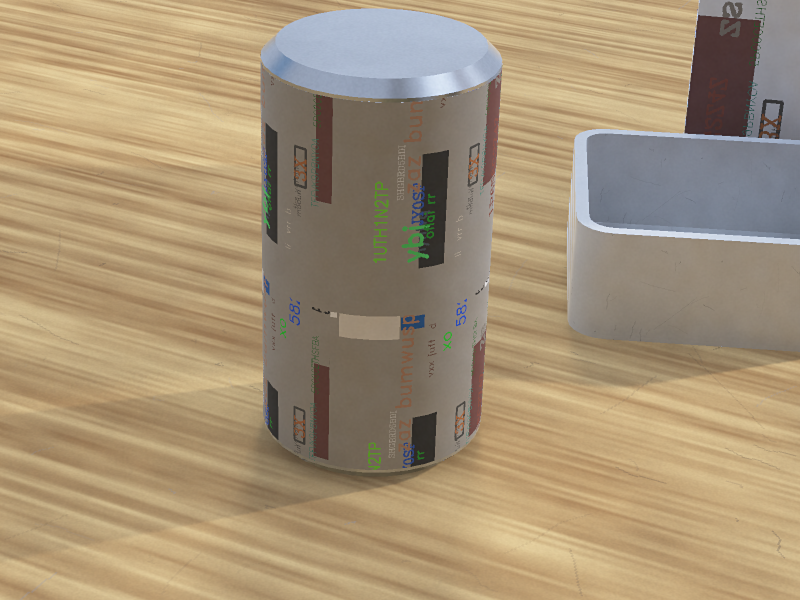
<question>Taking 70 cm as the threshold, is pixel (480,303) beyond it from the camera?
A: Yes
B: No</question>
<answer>B</answer>
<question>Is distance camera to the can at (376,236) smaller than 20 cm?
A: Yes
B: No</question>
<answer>B</answer>
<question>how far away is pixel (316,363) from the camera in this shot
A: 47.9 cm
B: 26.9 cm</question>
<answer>A</answer>
